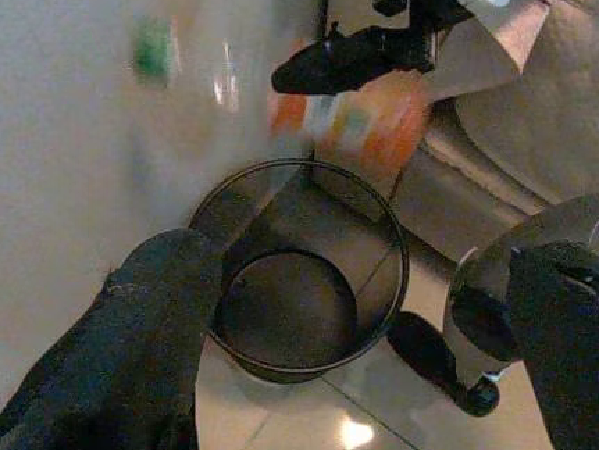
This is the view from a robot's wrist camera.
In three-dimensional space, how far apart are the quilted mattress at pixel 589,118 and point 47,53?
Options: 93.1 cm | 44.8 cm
44.8 cm
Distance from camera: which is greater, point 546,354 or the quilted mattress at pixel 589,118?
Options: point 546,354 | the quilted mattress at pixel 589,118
the quilted mattress at pixel 589,118
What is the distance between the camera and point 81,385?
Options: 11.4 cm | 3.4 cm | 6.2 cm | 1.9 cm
6.2 cm
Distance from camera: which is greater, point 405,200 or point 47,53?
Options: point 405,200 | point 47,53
point 405,200
